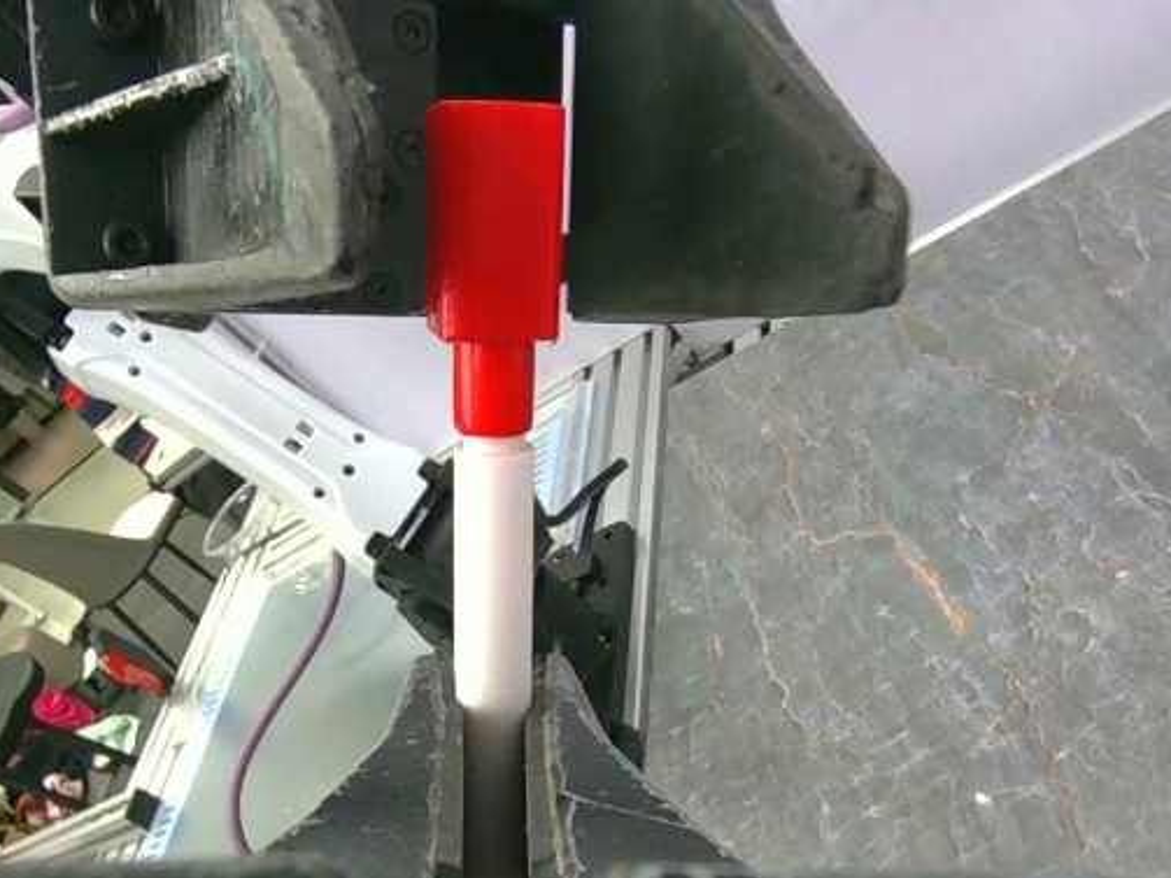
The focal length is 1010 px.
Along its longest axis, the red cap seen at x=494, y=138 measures 33 millimeters.
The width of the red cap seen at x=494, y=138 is 14 millimeters.
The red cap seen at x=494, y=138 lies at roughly 99 millimeters from the camera.
